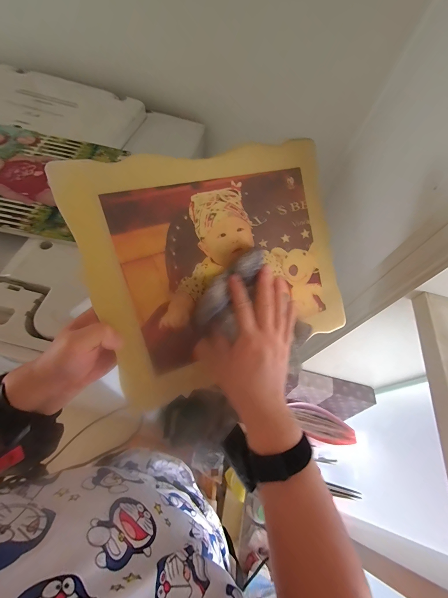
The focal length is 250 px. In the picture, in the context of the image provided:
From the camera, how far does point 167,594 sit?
0.633ft

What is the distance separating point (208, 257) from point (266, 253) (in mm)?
79

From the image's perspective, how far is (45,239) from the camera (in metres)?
0.398

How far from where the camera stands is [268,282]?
0.293 metres

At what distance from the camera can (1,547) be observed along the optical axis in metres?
0.167

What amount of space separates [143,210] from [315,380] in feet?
1.971

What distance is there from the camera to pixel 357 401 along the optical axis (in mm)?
656

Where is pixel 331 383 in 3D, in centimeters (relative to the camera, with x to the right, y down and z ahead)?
(27.9, 22.0, 65.0)

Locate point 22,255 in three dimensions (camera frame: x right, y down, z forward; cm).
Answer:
(-31.3, -6.8, 39.1)

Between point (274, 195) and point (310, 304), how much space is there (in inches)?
6.00

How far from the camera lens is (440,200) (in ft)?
1.000

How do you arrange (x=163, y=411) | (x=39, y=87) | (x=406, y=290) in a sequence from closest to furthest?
1. (x=406, y=290)
2. (x=39, y=87)
3. (x=163, y=411)

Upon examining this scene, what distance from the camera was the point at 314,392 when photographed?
0.667 metres

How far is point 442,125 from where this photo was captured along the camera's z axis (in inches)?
22.47

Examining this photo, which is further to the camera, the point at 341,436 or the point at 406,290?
the point at 341,436

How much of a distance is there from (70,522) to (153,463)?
0.307 m

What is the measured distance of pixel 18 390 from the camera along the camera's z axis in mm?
256

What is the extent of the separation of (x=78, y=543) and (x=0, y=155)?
60.6cm

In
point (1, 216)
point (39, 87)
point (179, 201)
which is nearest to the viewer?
point (179, 201)

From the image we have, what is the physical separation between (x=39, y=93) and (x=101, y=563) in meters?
0.846

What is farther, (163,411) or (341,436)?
(163,411)

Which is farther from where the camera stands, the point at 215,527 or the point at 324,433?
the point at 324,433

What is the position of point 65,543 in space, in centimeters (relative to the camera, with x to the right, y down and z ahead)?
(-11.3, 17.4, 18.0)
